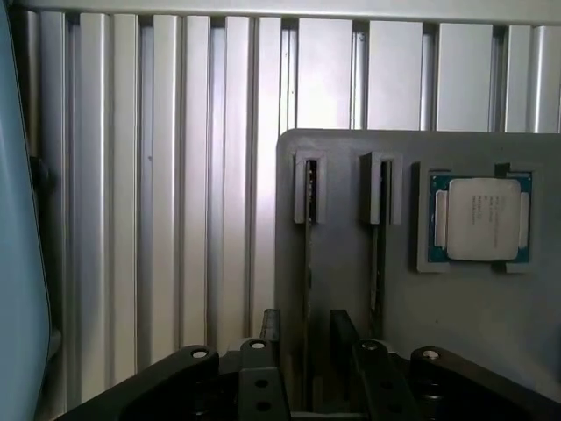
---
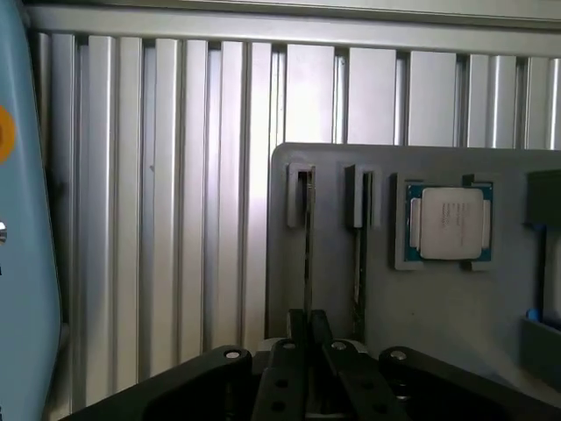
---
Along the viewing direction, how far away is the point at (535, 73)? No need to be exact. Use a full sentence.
The point at (535, 73) has a depth from the camera of 23 centimeters.
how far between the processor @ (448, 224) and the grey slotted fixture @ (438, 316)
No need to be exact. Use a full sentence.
The estimated distance from the grey slotted fixture @ (438, 316) to the processor @ (448, 224) is 6 centimeters.
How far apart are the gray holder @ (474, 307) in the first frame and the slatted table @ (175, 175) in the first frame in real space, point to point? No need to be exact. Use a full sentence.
Between the gray holder @ (474, 307) in the first frame and the slatted table @ (175, 175) in the first frame, the distance is 18 centimeters.
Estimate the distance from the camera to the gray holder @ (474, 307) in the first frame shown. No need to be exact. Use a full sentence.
The estimated depth of the gray holder @ (474, 307) in the first frame shown from the camera is 19 centimeters.
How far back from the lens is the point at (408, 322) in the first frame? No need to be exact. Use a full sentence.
The distance between the lens and the point at (408, 322) in the first frame is 19 centimeters.
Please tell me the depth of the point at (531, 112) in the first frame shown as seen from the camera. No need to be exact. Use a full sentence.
The depth of the point at (531, 112) in the first frame shown is 20 centimeters.
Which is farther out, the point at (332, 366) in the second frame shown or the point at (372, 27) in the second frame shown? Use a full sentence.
Between the point at (372, 27) in the second frame shown and the point at (332, 366) in the second frame shown, the one that lies farther from the camera is the point at (372, 27) in the second frame shown.
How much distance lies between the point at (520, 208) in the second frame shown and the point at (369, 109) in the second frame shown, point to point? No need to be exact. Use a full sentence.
distance from the point at (520, 208) in the second frame shown to the point at (369, 109) in the second frame shown is roughly 11 centimeters
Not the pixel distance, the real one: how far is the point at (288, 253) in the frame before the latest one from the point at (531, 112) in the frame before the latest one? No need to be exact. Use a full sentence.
The vector from the point at (288, 253) in the frame before the latest one to the point at (531, 112) in the frame before the latest one has a length of 16 centimeters.
